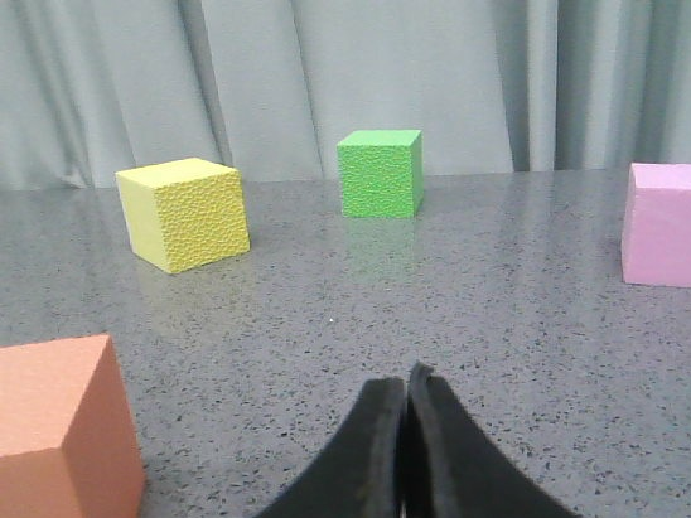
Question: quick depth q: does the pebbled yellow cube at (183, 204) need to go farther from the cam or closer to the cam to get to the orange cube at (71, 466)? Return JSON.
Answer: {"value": "closer"}

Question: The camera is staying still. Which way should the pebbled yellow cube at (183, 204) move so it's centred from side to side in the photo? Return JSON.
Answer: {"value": "right"}

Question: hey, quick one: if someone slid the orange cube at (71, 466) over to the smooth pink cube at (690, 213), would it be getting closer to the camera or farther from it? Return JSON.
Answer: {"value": "farther"}

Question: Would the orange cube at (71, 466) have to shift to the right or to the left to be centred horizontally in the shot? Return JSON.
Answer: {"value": "right"}

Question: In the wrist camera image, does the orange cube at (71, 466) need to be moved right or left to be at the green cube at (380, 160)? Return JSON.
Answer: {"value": "right"}

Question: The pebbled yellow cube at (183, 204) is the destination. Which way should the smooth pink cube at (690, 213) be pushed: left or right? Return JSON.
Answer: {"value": "left"}

